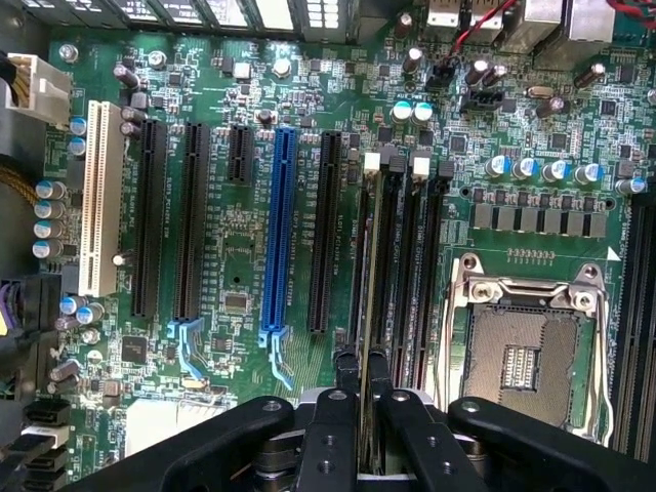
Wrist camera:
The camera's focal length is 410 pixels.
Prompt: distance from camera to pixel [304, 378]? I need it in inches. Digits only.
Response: 7.5

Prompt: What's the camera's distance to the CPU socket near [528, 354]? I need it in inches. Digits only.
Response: 7.3

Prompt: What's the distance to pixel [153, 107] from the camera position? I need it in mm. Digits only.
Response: 186

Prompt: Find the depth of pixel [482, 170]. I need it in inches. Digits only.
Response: 7.2

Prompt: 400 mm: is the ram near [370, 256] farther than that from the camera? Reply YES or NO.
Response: NO

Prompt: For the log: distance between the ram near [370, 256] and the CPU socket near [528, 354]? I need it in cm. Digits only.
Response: 8.6

